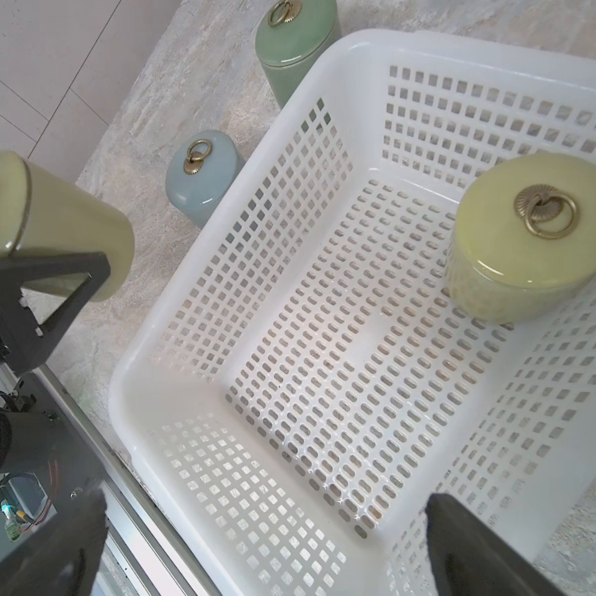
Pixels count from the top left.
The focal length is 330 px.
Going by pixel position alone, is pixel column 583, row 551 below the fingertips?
Yes.
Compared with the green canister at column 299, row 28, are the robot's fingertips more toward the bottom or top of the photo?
The robot's fingertips are closer to the bottom edge than the green canister at column 299, row 28.
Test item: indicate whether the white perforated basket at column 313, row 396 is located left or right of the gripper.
Right.
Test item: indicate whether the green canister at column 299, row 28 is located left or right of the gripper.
Right.
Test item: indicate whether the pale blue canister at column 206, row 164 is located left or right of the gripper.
Left.
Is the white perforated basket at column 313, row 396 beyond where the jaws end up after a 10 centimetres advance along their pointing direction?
Yes.
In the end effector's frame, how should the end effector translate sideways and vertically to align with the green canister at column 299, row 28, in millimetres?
Aligning the claw with the green canister at column 299, row 28 in the end effector's frame takes 28 millimetres right and 168 millimetres up.
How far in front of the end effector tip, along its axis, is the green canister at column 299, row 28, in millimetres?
Around 314 millimetres forward.
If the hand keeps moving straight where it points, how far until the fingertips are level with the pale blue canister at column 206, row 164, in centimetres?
27.7 centimetres or so.
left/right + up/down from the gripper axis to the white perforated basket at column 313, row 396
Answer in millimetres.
It's 44 millimetres right and 122 millimetres down in the gripper's frame.
